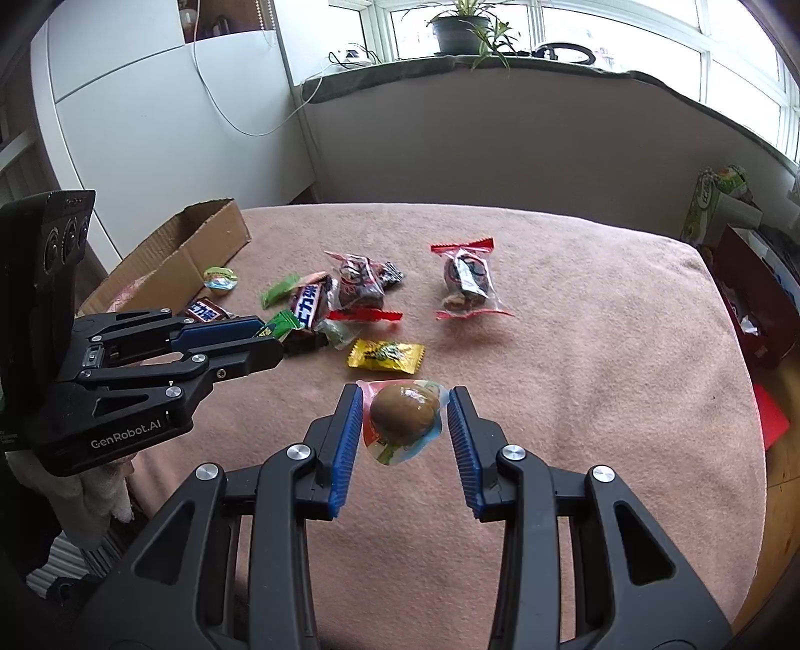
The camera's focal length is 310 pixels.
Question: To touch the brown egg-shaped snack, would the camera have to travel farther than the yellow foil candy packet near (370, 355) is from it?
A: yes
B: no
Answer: B

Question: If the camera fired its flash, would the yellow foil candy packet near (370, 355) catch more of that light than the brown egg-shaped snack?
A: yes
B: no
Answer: B

